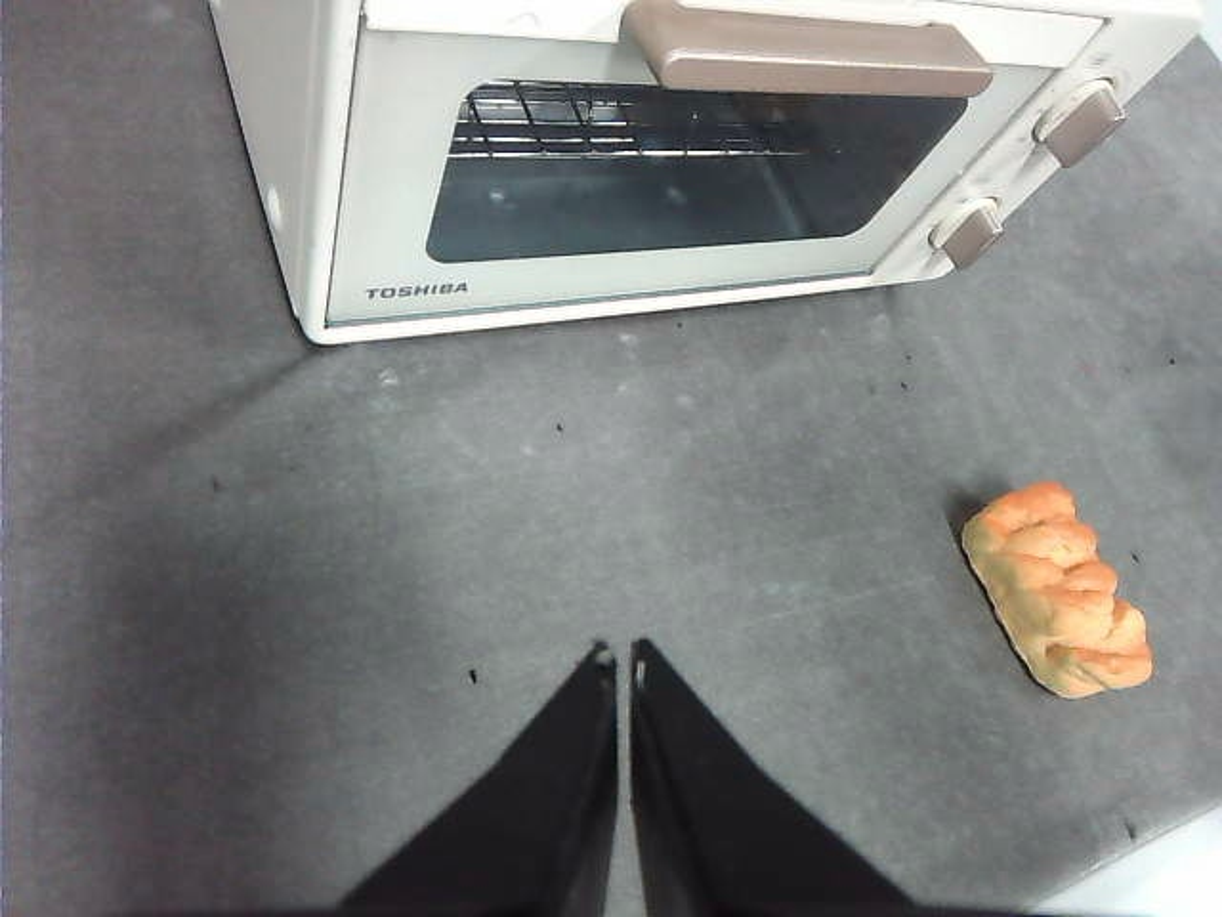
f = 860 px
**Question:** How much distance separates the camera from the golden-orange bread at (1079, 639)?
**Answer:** about 403mm

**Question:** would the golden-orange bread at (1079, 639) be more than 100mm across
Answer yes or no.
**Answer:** no

